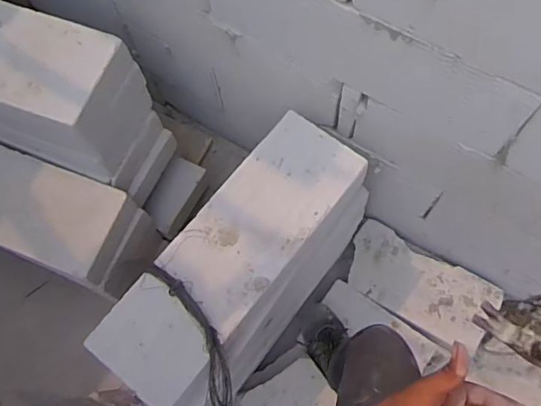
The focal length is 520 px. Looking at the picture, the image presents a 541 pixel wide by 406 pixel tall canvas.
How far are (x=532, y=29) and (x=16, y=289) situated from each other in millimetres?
1661

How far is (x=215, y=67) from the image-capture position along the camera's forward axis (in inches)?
51.63

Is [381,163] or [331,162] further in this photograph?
[381,163]

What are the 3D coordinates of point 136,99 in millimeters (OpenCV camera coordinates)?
(-291, -224, 1129)

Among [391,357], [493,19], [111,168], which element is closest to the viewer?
[493,19]

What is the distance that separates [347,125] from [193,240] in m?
0.454

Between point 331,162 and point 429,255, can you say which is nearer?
point 331,162

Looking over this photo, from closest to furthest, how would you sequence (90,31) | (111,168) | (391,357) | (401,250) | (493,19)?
1. (493,19)
2. (391,357)
3. (90,31)
4. (111,168)
5. (401,250)

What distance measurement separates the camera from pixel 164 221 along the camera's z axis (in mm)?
1408

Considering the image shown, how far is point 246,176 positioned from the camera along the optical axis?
1052 mm

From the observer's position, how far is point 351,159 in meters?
1.041

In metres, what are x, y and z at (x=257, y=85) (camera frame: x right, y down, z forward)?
(-0.030, -0.279, 1.236)

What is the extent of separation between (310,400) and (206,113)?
900 mm

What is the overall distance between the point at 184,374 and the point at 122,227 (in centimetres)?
40.2

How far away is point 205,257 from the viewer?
3.274 ft

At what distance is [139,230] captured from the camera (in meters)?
1.254

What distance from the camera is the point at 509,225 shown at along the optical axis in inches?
43.93

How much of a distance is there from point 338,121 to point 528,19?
0.573 metres

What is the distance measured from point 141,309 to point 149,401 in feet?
0.552

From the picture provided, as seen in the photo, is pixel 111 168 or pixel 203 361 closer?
pixel 203 361

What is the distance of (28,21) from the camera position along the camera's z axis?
1.040 m

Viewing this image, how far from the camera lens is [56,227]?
1.148m

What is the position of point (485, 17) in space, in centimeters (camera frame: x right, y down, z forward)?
(28.3, -24.4, 67.8)
